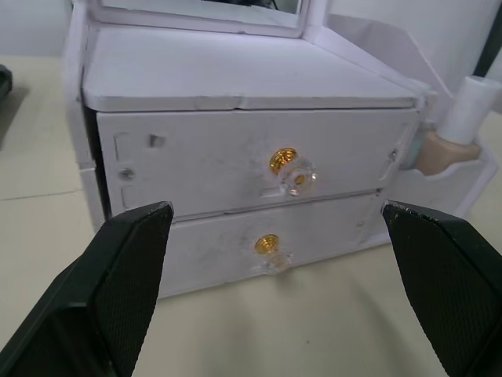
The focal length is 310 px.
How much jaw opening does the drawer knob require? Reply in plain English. I'd put it at 0.7 inches.
